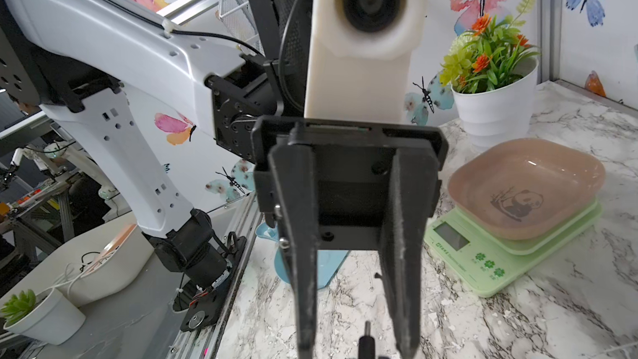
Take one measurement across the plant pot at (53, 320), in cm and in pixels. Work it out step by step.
True size: about 8.5 cm
Edges: (33, 309), (62, 342)
Size in pixels = sqrt((62 - 33)^2 + (342 - 309)^2) = 44 px
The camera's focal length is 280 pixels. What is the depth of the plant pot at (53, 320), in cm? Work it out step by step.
Depth = focal length * true size / size in pixels = 280 * 8.5 / 44 = 54.1 cm
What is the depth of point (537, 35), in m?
0.598
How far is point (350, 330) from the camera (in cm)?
35.8
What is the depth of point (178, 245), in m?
0.445
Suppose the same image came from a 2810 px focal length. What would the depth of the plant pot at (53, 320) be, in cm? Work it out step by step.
Depth = focal length * true size / size in pixels = 2810 * 8.5 / 44 = 542.8 cm
